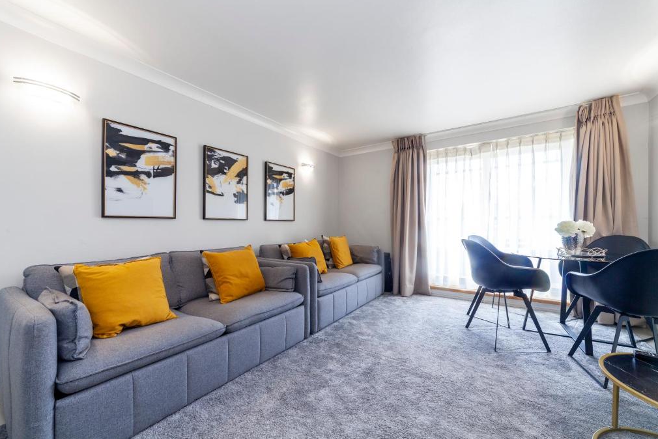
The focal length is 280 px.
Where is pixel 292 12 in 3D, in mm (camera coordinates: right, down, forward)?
(-244, -1364, 1843)

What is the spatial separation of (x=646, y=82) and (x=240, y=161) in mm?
4294

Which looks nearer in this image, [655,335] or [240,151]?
[655,335]

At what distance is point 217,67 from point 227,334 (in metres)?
2.24

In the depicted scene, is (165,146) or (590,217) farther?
(590,217)

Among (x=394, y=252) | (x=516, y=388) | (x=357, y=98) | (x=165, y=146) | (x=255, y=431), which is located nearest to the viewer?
(x=255, y=431)

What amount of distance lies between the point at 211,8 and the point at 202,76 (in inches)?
36.0

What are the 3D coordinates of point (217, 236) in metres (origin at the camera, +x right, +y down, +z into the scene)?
(-1.24, 0.18, 3.12)

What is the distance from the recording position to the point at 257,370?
85.2 inches

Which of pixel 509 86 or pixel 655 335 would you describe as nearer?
pixel 655 335

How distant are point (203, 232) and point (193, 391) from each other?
1614mm

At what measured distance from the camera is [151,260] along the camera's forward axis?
203cm

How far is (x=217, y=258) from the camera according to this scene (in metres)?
2.48

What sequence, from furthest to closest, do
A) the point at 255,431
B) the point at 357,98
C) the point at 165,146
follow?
the point at 357,98 → the point at 165,146 → the point at 255,431

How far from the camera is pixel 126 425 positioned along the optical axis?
1424 millimetres

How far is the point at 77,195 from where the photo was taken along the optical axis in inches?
81.5

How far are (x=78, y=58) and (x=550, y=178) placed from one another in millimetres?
5031

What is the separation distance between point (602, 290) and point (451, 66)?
2117 millimetres

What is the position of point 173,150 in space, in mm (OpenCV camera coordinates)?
(-1480, -661, 2657)

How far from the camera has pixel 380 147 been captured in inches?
193

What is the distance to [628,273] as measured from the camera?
1879 millimetres

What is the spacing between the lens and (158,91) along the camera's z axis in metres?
2.58

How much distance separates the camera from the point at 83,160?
6.89 feet
